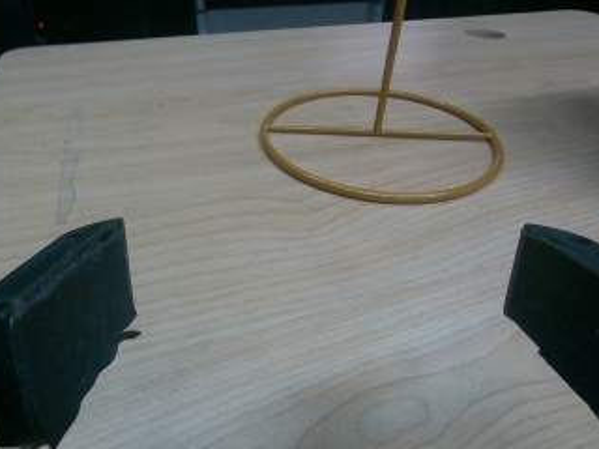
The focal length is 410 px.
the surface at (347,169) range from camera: 9.6 inches
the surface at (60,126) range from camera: 10.8 inches
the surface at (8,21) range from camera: 43.3 inches
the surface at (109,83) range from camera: 13.5 inches
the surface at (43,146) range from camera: 9.9 inches
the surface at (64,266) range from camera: 2.6 inches
